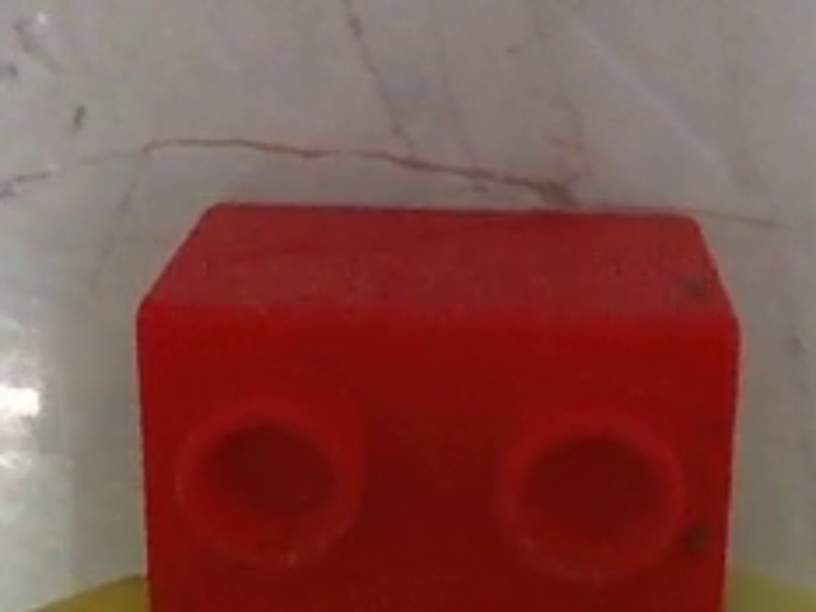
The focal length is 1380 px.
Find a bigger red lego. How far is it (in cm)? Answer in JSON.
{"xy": [443, 431], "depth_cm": 7.2}
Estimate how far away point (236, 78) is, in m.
0.088
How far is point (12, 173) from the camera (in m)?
0.090
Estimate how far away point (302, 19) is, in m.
0.087
